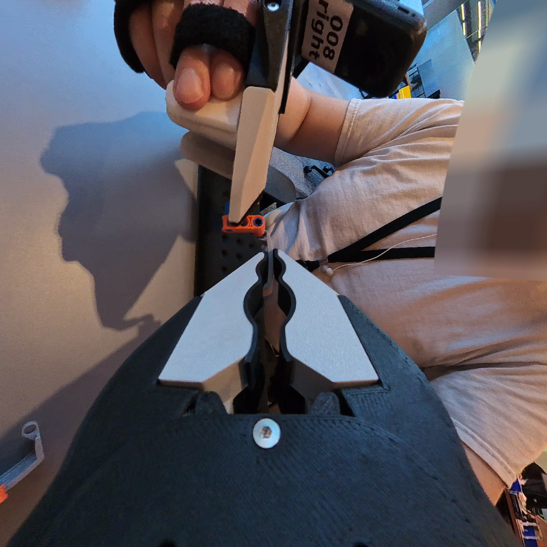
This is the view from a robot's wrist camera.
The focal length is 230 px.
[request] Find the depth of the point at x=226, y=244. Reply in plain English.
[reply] Estimated at 29.4 centimetres.
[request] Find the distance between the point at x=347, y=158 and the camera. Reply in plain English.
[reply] Somewhere near 40.3 centimetres.
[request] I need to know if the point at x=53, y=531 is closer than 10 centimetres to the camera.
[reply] yes
